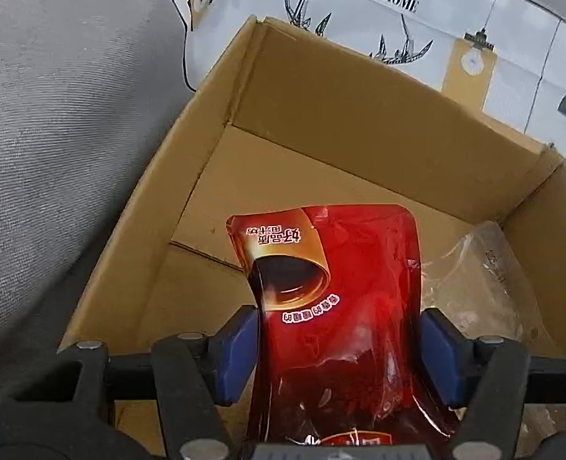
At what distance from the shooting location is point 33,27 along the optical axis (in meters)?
0.182

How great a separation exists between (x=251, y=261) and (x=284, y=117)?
0.214 metres

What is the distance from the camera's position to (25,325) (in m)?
0.155

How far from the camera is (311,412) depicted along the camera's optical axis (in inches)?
5.14

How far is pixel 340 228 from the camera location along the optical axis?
0.161 meters

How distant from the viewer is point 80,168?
19.2cm

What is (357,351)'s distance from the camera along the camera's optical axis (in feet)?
0.449

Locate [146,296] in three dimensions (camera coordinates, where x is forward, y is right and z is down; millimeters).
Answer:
(239, -73, 36)

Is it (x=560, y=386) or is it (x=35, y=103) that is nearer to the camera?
(x=560, y=386)

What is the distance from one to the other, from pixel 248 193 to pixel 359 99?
0.106 metres

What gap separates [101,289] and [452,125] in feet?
0.911

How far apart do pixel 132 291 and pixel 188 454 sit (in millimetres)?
147

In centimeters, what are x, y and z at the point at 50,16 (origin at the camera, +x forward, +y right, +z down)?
(19.2, -12.0, -10.3)

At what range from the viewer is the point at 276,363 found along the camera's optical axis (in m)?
0.136

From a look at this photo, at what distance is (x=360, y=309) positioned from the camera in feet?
0.471

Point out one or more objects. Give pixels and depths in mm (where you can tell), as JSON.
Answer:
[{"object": "bag", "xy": [479, 275], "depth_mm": 349}, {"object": "open cardboard box", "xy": [243, 81]}, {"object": "red snack pouch", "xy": [337, 286], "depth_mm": 149}]

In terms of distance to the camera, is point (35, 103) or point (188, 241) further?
point (188, 241)

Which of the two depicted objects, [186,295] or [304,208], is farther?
[186,295]
